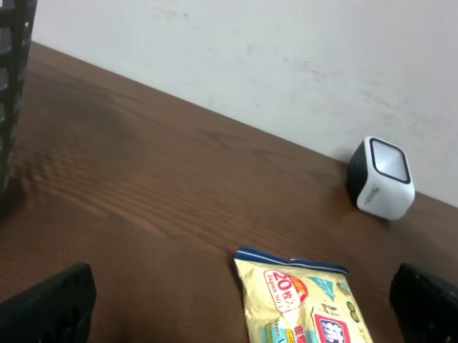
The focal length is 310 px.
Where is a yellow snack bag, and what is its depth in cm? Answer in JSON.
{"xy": [301, 305], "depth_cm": 25.8}
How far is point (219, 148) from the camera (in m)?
0.499
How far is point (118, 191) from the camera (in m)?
0.342
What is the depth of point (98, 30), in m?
0.548
